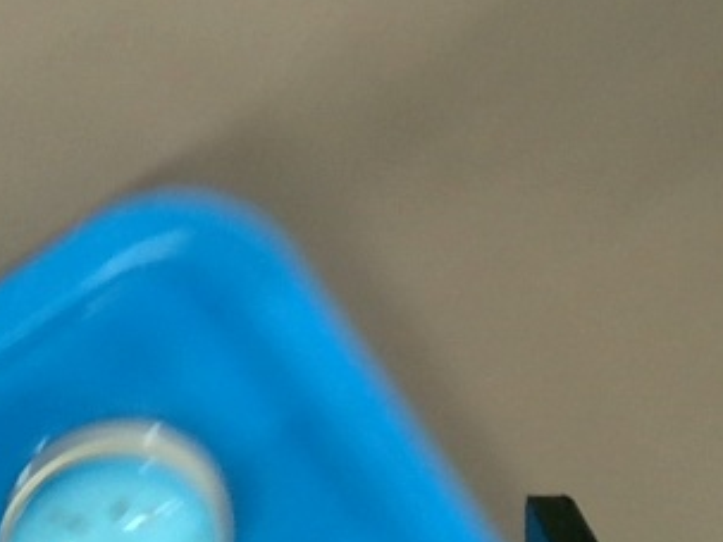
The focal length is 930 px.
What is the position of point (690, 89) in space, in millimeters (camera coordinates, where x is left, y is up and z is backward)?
(-100, 55, -280)

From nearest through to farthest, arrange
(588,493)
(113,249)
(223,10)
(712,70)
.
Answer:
(113,249), (223,10), (712,70), (588,493)

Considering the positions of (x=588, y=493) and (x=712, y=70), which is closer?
(x=712, y=70)

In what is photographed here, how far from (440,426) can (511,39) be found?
119 millimetres

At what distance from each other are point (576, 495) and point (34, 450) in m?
0.17

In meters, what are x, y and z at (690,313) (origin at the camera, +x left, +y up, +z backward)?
(-0.104, -0.013, -0.299)

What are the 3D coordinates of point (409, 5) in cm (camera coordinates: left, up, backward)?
(-1.3, 7.5, -25.6)

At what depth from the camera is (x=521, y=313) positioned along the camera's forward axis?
0.29 metres

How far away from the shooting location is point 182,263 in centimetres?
25.8

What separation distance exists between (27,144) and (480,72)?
0.422ft

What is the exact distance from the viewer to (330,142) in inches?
10.27

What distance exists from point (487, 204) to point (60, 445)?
14.0cm

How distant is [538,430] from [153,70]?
0.16 metres

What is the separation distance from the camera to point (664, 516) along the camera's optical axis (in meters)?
0.32

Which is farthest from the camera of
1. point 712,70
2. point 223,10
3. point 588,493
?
point 588,493

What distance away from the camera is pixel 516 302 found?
0.28 m

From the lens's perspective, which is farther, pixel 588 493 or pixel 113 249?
pixel 588 493

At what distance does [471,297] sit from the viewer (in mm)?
282

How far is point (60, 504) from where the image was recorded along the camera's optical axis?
0.24m

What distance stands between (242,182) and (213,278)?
0.092 ft

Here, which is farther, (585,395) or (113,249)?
(585,395)

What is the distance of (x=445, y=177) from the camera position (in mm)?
271

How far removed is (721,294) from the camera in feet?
0.98
